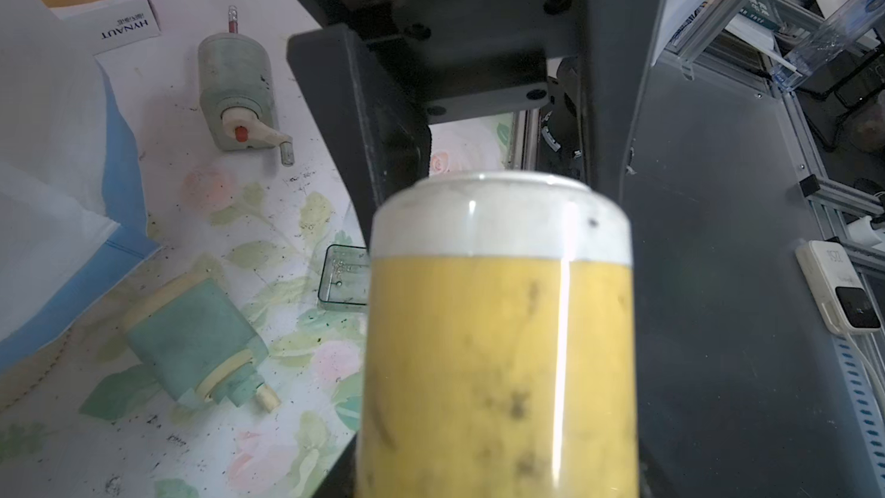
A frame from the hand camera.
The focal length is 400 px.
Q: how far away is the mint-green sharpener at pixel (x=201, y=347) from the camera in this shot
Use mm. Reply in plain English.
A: The estimated depth of the mint-green sharpener at pixel (x=201, y=347) from the camera is 256 mm.
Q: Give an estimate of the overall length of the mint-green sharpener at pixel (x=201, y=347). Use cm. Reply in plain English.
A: The object referred to as the mint-green sharpener at pixel (x=201, y=347) is roughly 8.8 cm long.
